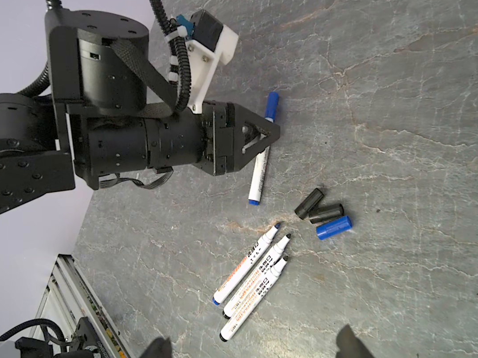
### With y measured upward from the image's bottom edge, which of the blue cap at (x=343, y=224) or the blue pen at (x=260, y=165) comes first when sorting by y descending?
The blue pen.

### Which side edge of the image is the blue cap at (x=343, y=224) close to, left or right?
Right.

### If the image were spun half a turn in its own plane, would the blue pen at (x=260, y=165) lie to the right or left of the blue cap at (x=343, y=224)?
Right.

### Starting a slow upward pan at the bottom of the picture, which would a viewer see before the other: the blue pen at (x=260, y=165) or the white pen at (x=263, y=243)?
The white pen.

